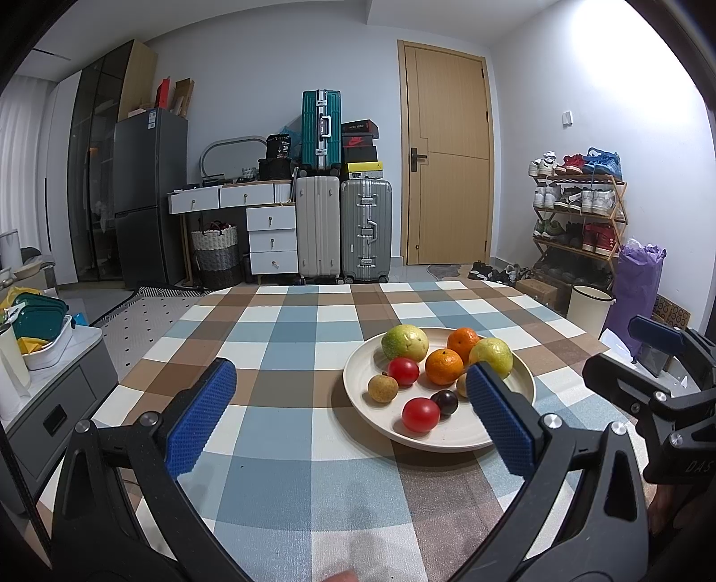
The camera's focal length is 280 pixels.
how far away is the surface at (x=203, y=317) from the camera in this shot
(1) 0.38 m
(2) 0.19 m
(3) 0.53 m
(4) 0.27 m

(3)

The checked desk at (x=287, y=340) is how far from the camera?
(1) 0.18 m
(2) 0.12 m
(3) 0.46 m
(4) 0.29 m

(3)

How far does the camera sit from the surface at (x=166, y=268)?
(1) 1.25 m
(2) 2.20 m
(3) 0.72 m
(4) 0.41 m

(2)

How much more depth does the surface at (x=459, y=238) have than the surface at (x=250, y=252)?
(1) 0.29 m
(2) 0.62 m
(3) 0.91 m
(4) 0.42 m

(2)

